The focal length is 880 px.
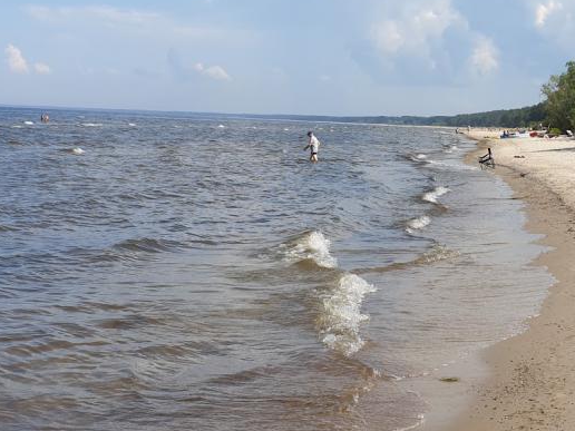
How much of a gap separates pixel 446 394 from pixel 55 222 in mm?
14013

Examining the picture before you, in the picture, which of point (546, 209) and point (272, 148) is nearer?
point (546, 209)

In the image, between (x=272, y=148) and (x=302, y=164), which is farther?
(x=272, y=148)

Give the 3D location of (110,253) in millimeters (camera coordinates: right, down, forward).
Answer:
(-2970, 672, 15448)

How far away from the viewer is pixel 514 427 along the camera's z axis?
20.4 feet

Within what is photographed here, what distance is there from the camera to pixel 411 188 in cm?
3072

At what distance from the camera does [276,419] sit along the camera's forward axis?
6.88 metres

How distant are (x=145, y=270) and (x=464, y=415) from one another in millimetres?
8121

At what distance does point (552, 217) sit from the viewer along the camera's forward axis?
743 inches

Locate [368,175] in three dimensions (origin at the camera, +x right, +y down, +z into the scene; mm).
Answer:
(3533, -1716, 37916)

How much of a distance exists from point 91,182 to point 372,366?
23.7m

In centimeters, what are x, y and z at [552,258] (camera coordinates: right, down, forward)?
(418, 67, 1344)

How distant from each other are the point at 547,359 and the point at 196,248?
9380 millimetres

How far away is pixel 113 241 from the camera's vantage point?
16.8 metres

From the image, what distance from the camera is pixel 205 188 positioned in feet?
95.5

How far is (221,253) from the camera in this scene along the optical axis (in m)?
15.8

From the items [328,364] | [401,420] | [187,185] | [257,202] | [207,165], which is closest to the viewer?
[401,420]

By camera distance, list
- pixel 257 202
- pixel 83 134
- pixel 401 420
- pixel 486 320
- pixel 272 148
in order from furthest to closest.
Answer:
pixel 83 134 → pixel 272 148 → pixel 257 202 → pixel 486 320 → pixel 401 420

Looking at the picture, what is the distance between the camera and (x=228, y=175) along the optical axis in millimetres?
36091

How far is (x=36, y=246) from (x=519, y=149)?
137ft

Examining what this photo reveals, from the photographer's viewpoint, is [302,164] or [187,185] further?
[302,164]

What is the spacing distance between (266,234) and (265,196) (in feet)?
28.9

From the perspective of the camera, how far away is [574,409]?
635 cm
